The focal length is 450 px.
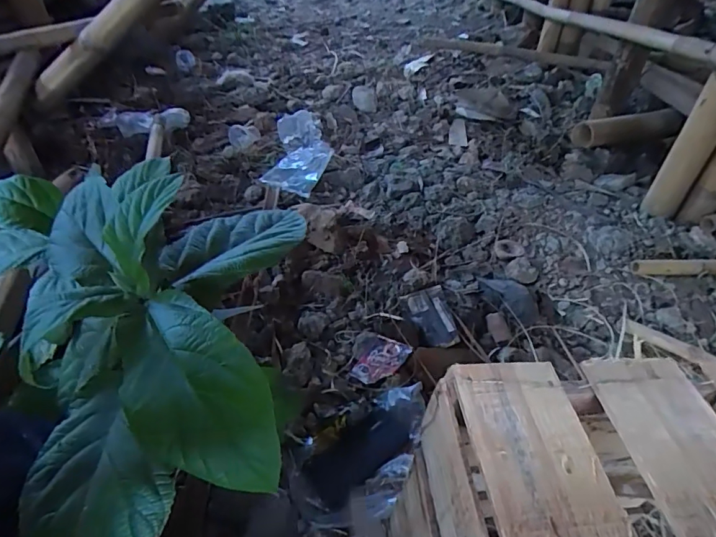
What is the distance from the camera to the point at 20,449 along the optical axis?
45.3 centimetres

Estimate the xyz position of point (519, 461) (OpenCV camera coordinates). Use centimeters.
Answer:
(12.1, 14.5, 33.7)

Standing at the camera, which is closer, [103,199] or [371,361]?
[103,199]

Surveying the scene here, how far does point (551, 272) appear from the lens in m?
1.057

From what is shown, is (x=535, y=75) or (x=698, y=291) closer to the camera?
(x=698, y=291)

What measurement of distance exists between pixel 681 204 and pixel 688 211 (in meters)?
0.024

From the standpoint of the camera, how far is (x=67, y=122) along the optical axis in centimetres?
129.6

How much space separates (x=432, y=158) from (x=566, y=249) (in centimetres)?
47.8

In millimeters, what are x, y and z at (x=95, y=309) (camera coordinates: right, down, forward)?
(-241, 37, 411)

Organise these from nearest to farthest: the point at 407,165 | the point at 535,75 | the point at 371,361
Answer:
the point at 371,361 < the point at 407,165 < the point at 535,75

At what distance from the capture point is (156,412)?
1.289 feet

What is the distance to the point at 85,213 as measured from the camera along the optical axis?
50.2cm

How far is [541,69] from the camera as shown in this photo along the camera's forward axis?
1754 millimetres

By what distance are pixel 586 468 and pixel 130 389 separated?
0.376 metres

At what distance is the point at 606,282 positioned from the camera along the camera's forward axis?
1.030m

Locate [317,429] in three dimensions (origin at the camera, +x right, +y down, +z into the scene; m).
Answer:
(-0.066, 0.267, 0.744)

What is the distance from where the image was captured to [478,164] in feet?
4.364

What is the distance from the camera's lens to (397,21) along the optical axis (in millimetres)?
2382

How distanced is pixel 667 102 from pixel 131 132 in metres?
1.711

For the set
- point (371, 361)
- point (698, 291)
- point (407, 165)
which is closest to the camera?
point (371, 361)

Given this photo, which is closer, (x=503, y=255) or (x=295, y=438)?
(x=295, y=438)

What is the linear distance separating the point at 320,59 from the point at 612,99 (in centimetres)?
117.0

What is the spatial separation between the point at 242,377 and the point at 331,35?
2.172m
